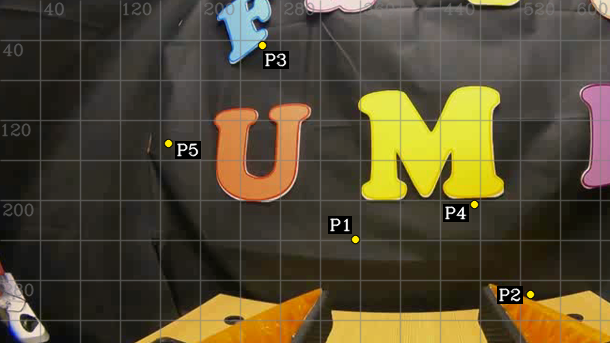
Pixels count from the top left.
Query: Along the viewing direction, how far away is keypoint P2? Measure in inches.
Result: 20 in
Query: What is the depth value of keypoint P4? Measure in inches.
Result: 23 in
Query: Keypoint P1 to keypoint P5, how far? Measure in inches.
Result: 24 in
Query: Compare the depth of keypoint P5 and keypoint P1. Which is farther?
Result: Keypoint P5
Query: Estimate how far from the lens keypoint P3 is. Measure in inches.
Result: 34 in
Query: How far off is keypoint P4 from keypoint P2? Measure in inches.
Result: 13 in
